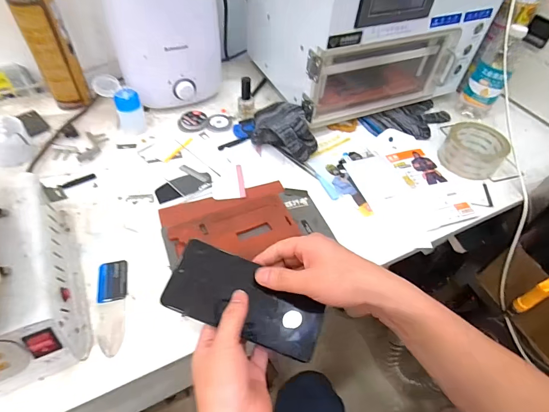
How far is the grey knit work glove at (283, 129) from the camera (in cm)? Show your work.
Edges: (253, 118), (317, 143)
Physical size across the view ≈ 12.1 cm
Size in the image = √((317 - 253)² + (143 - 118)²) = 69 px
Focal length ≈ 330 px
Distance from the camera = focal length · physical size / size in the image = 330 · 12.1 / 69 = 57.9 cm
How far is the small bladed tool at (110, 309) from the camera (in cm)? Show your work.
Edges: (114, 261), (108, 357)
Physical size across the view ≈ 11.6 cm
Size in the image = √((114 - 108)² + (357 - 261)²) = 96 px
Distance from the camera = focal length · physical size / size in the image = 330 · 11.6 / 96 = 39.9 cm
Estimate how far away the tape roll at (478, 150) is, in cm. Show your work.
Edges: (447, 134), (501, 164)
Physical size across the view ≈ 11.0 cm
Size in the image = √((501 - 447)² + (164 - 134)²) = 62 px
Distance from the camera = focal length · physical size / size in the image = 330 · 11.0 / 62 = 58.5 cm
